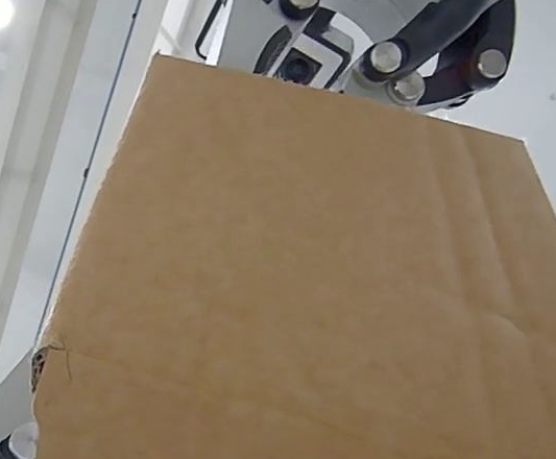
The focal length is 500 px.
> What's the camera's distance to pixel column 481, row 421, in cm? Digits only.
7.5
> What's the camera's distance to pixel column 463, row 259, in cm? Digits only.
9.6
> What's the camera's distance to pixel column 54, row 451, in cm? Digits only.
5.3
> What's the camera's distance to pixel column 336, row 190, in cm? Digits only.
9.8
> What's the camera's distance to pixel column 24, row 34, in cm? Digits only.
276.0
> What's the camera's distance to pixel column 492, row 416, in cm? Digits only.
7.6
